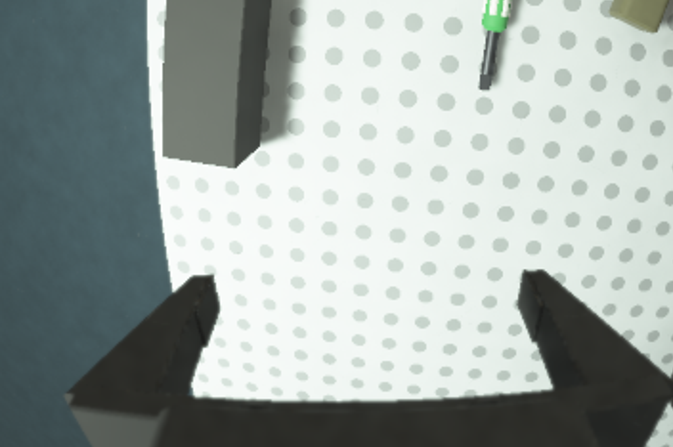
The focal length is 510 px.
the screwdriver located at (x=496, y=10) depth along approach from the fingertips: 7.8 inches.
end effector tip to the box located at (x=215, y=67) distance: 8.2 inches.
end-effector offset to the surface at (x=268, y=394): Left by 3.8 inches, down by 11.0 inches, forward by 8.5 inches.
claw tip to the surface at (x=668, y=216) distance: 11.8 inches.
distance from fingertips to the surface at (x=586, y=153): 9.9 inches.
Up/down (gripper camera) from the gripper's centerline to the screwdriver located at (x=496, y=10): Up.
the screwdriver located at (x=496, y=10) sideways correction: Right by 3.0 inches.
